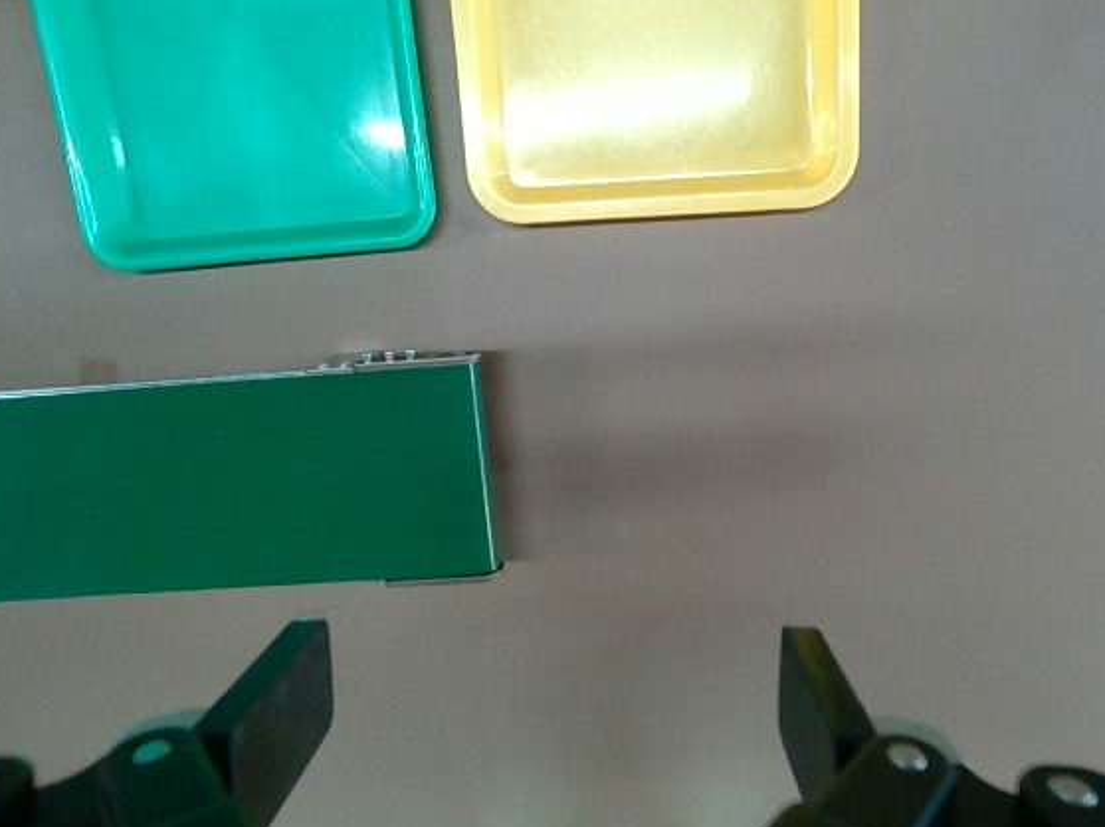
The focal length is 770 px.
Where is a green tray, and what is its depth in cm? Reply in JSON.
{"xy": [226, 32], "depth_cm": 53.0}
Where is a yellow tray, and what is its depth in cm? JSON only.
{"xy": [658, 38], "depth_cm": 52.7}
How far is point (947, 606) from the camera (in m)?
0.607
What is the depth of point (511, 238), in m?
0.556
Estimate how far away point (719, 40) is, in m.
0.526
